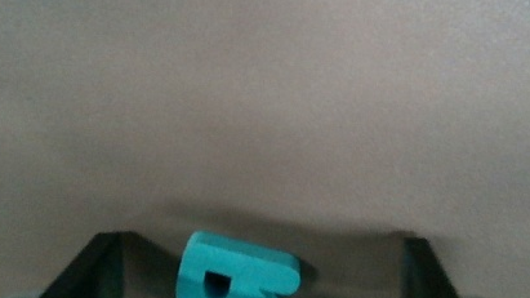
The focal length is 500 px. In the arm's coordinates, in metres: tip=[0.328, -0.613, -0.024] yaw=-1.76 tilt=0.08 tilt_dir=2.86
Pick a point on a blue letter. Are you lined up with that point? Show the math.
Blue letter: pixel (231, 279)
Spot straight below the gripper: (262, 264)
Gap right in the picture: about -0.007 m
Gap up in the picture: about 0.010 m (measured in the arm's xy plane; from this camera angle, the point appears below the landing spot)
Picture right, in the arm's axes = (cos(yaw), sin(yaw)) = (cos(-1.76), sin(-1.76)) = (-0.188, -0.982)
Picture up, in the arm's axes = (-sin(yaw), cos(yaw)) = (0.982, -0.188)
Move = gap right * picture right + gap up * picture up = -0.007 * (-0.188, -0.982) + 0.010 * (0.982, -0.188) = (0.011, 0.005) m
Target = tip + move = (0.328, -0.613) + (0.011, 0.005) = (0.339, -0.608) m
Length of the move = sqrt(0.011^2 + 0.005^2) = 0.012 m
Lined up (within 0.02 m)? 0.012 < 0.02, so yes
